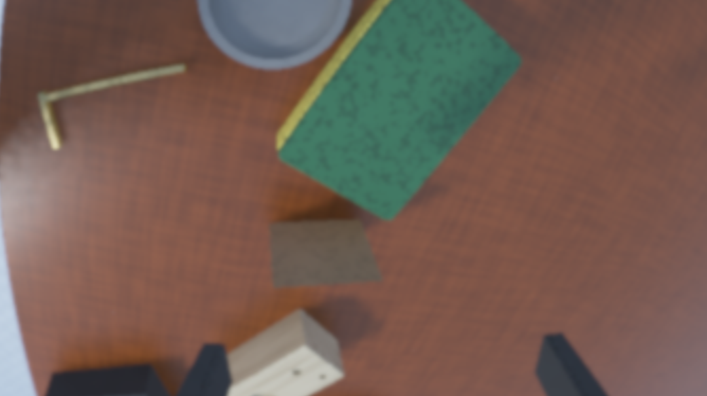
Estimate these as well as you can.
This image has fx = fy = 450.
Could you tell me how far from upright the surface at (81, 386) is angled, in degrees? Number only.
0
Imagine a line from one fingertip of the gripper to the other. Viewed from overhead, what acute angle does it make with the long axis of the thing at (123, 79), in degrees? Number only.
2
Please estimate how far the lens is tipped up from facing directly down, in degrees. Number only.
31
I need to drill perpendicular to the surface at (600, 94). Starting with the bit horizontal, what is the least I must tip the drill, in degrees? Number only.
90
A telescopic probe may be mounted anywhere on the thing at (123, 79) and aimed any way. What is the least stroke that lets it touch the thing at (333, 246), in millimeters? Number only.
97
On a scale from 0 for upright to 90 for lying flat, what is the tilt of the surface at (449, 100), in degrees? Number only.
90
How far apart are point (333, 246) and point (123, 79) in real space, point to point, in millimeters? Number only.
137
